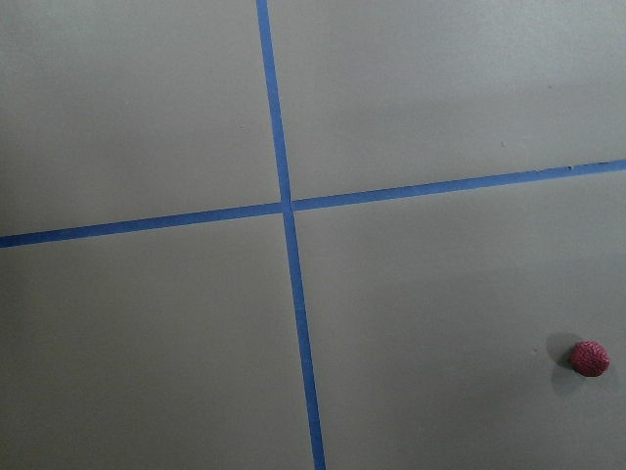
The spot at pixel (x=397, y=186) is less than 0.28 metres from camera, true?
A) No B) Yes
A)
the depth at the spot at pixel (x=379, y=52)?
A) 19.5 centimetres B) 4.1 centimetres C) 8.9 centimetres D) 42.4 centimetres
D)
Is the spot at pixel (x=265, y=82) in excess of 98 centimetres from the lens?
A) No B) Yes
A)
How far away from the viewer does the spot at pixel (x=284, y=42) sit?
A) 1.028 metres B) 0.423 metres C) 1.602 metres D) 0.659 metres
B)
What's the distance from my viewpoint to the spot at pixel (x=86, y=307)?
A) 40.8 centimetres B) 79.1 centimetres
A)
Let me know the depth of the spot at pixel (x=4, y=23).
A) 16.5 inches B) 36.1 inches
A)
